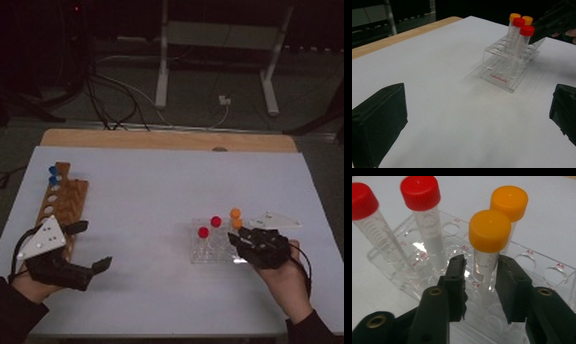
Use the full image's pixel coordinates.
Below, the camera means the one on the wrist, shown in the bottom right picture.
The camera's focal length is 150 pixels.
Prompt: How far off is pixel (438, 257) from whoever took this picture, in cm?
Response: 12.8

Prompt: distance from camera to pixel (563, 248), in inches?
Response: 8.3

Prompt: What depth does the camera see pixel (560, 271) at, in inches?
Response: 4.4

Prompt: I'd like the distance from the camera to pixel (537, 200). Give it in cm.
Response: 26.8

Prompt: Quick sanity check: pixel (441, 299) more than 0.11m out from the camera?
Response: No.

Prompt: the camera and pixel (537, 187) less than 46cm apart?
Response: Yes.

